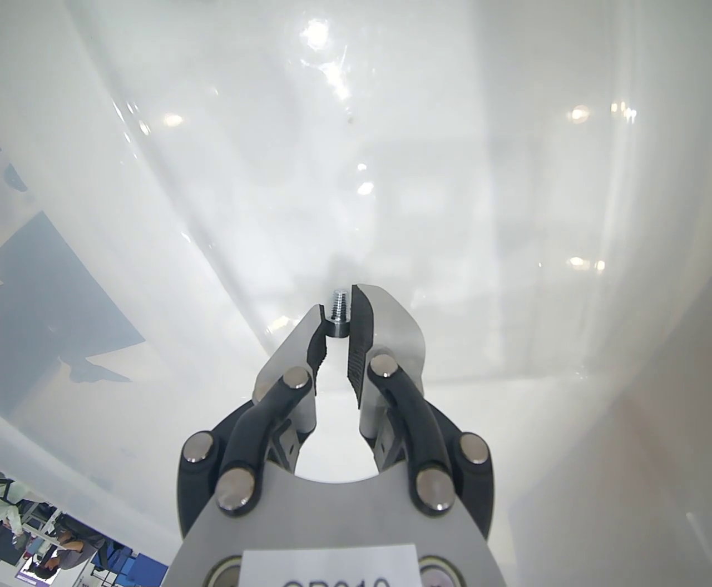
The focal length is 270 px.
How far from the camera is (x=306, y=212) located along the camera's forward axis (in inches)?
4.57

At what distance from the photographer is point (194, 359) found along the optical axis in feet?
0.62

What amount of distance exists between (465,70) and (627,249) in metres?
0.09

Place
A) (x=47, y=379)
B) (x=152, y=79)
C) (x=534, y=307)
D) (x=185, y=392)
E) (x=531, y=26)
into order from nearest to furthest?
(x=531, y=26) < (x=152, y=79) < (x=534, y=307) < (x=185, y=392) < (x=47, y=379)

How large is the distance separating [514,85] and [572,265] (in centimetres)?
7.5

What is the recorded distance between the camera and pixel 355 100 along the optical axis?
90 mm

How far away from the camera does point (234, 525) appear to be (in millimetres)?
52

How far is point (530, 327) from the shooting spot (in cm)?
12.7

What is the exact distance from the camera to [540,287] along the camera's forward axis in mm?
115

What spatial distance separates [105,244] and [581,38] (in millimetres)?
224

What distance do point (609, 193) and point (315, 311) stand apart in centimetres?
12.4

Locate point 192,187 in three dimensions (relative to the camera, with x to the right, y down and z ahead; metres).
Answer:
(-0.069, -0.048, 0.118)

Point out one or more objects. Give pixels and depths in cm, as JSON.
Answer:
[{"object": "small bolt", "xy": [337, 324], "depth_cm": 11.9}, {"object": "white label", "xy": [327, 564], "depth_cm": 4.6}]

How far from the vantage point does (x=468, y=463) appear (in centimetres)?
6.5

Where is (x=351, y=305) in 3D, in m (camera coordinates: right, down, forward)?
(0.003, 0.006, 0.121)

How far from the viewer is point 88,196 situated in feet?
0.42

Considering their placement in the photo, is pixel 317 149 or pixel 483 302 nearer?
pixel 317 149

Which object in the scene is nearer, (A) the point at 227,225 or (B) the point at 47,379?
(A) the point at 227,225
